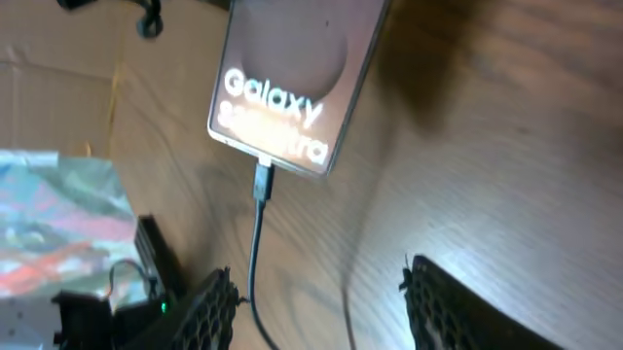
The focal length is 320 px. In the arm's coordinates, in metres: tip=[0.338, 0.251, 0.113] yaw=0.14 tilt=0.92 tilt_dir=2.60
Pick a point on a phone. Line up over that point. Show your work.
Phone: pixel (299, 42)
Where the gripper would land: (462, 249)
Error right in the image: about -0.038 m
Error up in the image: about 0.103 m
Image right, in the arm's axes = (cos(yaw), sin(yaw)) = (cos(0.14), sin(0.14)) = (0.990, 0.140)
Image up, in the arm's axes = (-sin(yaw), cos(yaw)) = (-0.140, 0.990)
Move = error right * image right + error up * image up = -0.038 * (0.990, 0.140) + 0.103 * (-0.140, 0.990) = (-0.052, 0.097) m
Goal = tip + move = (0.338, 0.251) + (-0.052, 0.097) = (0.286, 0.348) m
Distance to move = sqrt((-0.052)^2 + 0.097^2) = 0.110 m
Lined up before moving (within 0.02 m)? 0.110 >= 0.02, so no
